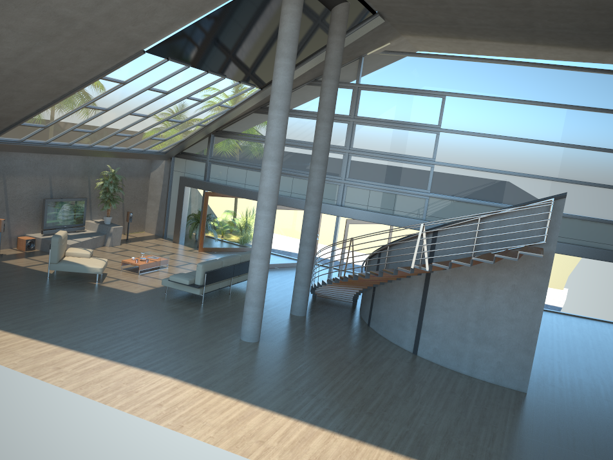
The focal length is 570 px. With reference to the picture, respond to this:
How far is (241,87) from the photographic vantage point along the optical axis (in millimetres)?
15194

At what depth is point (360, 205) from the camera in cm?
1644

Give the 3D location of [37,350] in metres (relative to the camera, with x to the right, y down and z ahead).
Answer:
(-4.33, 1.94, 9.17)

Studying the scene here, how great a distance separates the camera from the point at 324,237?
25.4m

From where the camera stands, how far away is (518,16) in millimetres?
12098

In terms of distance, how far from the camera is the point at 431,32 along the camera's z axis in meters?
14.6

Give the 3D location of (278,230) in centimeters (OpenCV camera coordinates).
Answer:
(-86, 1, 1751)

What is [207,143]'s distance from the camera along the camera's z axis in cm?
1886

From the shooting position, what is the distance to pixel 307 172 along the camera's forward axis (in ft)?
55.9

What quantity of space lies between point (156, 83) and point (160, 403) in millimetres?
7780

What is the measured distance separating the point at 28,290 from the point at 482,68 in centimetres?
1229

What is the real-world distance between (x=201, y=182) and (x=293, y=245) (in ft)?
12.1

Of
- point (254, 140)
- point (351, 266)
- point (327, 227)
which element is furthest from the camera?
point (327, 227)

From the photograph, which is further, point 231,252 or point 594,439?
point 231,252

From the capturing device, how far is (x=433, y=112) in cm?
1551

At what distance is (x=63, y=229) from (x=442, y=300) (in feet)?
37.1

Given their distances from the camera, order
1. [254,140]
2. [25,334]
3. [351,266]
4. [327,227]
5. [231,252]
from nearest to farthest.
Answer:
1. [25,334]
2. [351,266]
3. [254,140]
4. [231,252]
5. [327,227]

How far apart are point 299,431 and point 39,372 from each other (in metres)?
3.96

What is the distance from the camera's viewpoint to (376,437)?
7896 millimetres

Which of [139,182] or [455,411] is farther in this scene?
[139,182]

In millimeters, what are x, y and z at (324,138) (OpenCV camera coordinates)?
(402, -2006, 12481)

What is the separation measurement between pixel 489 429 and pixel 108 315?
7.33m

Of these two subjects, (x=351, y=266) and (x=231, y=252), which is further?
(x=231, y=252)
